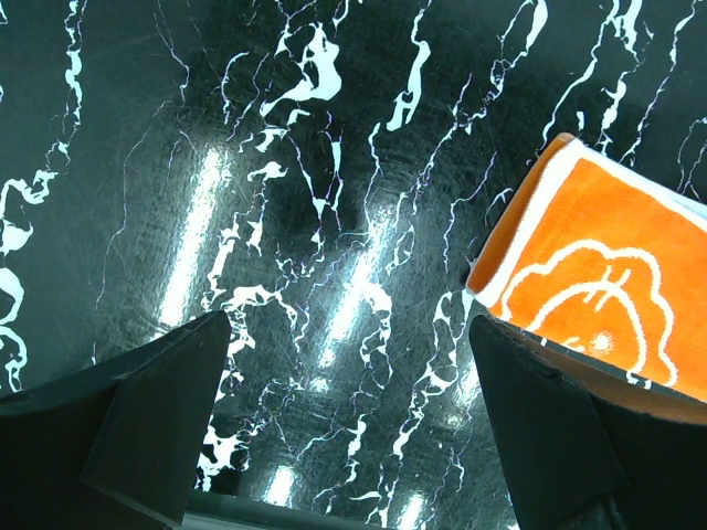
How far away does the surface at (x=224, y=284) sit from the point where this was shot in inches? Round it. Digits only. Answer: 10
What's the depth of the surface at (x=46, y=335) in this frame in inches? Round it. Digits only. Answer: 10
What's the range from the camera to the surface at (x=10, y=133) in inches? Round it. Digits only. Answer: 9
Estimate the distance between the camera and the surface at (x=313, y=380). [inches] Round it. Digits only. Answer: 11
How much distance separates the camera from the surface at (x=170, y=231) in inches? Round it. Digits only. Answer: 10
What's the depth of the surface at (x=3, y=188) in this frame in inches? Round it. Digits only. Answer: 9
